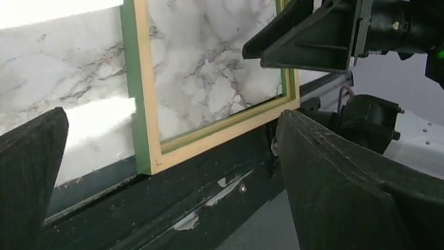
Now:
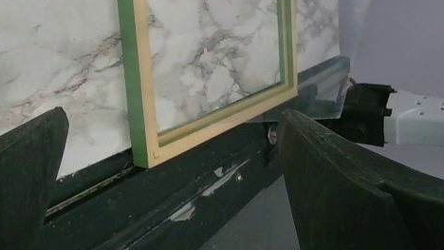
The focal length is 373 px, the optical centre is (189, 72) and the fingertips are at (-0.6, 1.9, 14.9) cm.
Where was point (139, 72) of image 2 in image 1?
[141, 79]
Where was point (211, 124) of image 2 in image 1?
[213, 133]
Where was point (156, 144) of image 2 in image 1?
[158, 152]
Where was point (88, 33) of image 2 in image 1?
[92, 43]
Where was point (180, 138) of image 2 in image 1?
[183, 146]
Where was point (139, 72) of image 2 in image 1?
[142, 79]
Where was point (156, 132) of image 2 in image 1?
[158, 140]
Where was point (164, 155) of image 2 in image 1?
[167, 162]
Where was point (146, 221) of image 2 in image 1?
[150, 229]
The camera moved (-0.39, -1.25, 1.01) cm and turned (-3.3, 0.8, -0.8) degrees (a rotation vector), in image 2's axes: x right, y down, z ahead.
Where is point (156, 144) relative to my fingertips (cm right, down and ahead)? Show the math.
In image 1: (158, 152)
Lens distortion: small
With the camera's turn undone = (158, 152) rotated by (3.3, -0.8, 0.8) degrees = (152, 129)
Parallax in y = 129 − 144 = -15 px
Pixels from centre = 129 − 72 = 57 px
Depth = (focal length × move down − pixels from centre × move ahead) / parallax = (373 × (-1.25) − 57 × 1.01) / (-15) = (-466.25 − 57.57) / (-15) = -523.82 / (-15) = 34.9 cm
Right of the camera = (x − centre x) × depth / focal length = (156 − 189) × 34.9 / 373 = -3.1 cm
Down from the camera = (y − centre y) × depth / focal length = (144 − 72) × 34.9 / 373 = 6.7 cm
Offset = (right, down, depth) − fingertips = (-3.1, 6.7, 34.9) − (-0.6, 1.9, 14.9) = (-2.5, 4.8, 20.0) cm
Between the fingers? no
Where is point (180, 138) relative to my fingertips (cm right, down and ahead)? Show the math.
In image 1: (183, 146)
Lens distortion: small
With the camera's turn undone = (183, 146) rotated by (3.3, -0.8, 0.8) degrees = (177, 124)
Parallax in y = 124 − 138 = -14 px
Pixels from centre = 124 − 72 = 52 px
Depth = (focal length × move down − pixels from centre × move ahead) / parallax = (373 × (-1.25) − 52 × 1.01) / (-14) = (-466.25 − 52.52) / (-14) = -518.77 / (-14) = 37.1 cm
Right of the camera = (x − centre x) × depth / focal length = (180 − 189) × 37.1 / 373 = -0.9 cm
Down from the camera = (y − centre y) × depth / focal length = (138 − 72) × 37.1 / 373 = 6.6 cm
Offset = (right, down, depth) − fingertips = (-0.9, 6.6, 37.1) − (-0.6, 1.9, 14.9) = (-0.3, 4.7, 22.2) cm
Between the fingers? no
